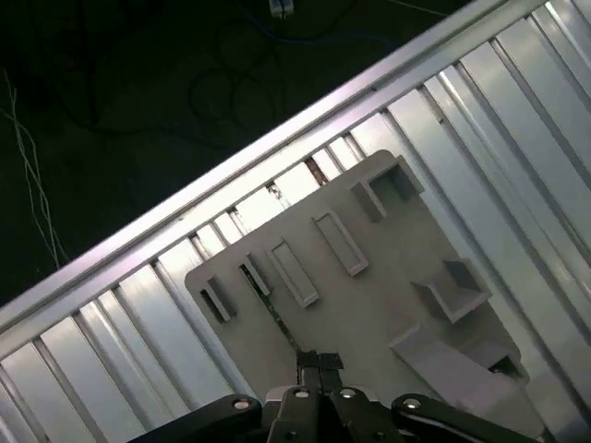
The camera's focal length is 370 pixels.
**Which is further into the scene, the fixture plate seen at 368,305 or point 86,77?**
point 86,77

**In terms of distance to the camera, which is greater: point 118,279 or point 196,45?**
point 196,45

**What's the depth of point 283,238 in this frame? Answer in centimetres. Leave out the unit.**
30

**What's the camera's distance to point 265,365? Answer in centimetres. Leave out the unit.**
30

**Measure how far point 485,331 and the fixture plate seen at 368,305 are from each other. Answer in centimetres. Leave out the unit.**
10

